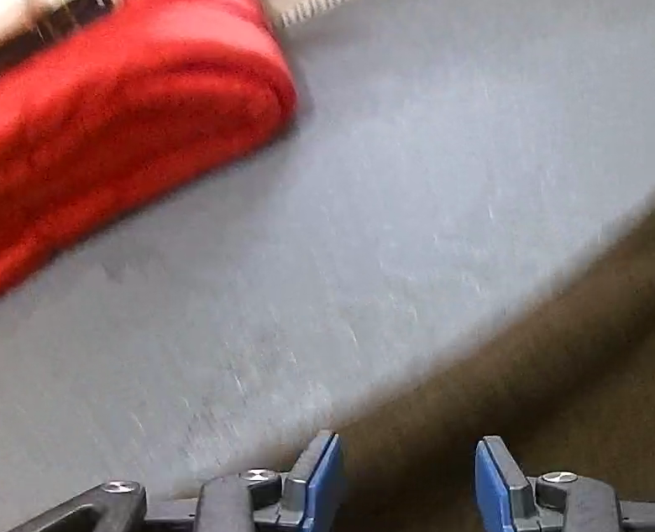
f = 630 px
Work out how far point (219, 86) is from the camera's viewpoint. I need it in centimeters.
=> Its depth is about 79.9 cm.
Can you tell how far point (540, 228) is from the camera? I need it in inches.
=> I'd say 21.0 in.
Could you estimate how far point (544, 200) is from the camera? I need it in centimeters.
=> It's about 55.9 cm away.
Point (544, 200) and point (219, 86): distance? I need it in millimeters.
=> Just about 454 mm.
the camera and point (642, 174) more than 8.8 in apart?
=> yes
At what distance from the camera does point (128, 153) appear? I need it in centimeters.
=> It's 84.1 cm away.
